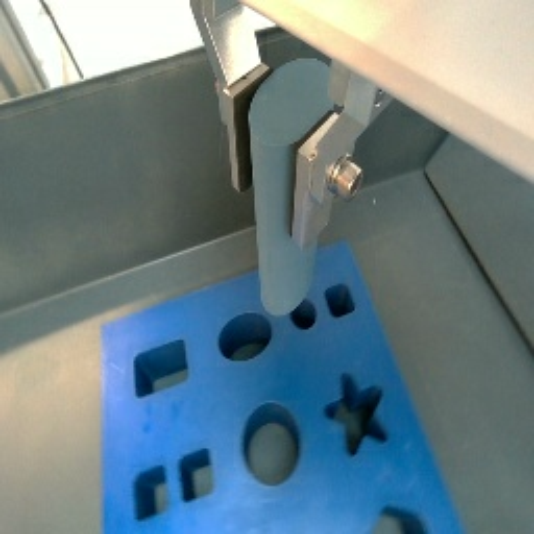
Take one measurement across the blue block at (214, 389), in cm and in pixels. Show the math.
Real size ≈ 23.4 cm
Opposite edges: (103, 389), (405, 389)
Apparent size = 405 - 103 = 302 px
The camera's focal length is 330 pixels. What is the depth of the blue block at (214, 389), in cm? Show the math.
Distance = focal length × real size / apparent size = 330 × 23.4 / 302 = 25.6 cm
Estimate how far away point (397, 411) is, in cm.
23.9
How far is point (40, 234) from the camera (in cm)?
31.4
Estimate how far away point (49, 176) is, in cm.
28.8
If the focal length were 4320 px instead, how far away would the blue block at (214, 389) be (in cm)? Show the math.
Distance = focal length × real size / apparent size = 4320 × 23.4 / 302 = 334.7 cm
